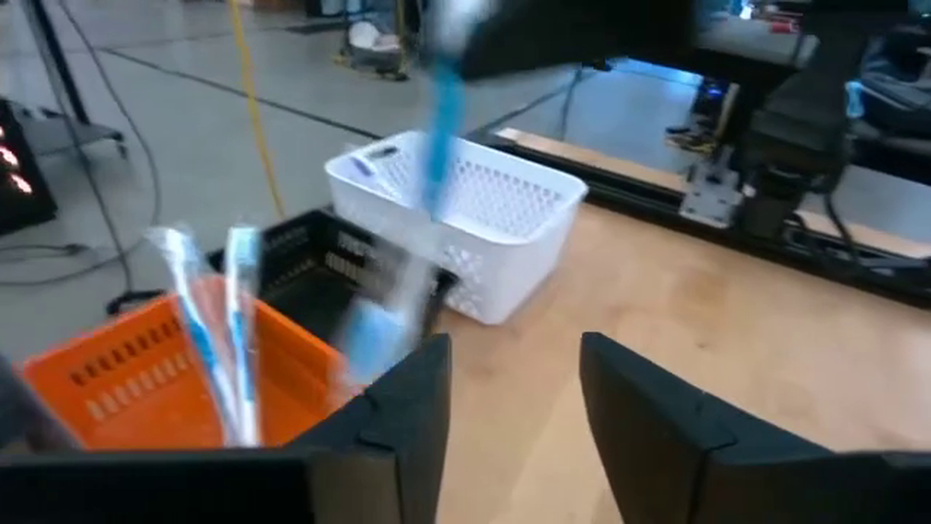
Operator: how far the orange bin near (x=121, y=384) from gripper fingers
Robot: Close to 0.277 m.
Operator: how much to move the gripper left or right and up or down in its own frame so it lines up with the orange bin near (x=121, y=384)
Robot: It's 0.217 m left and 0.104 m down in the gripper's frame.
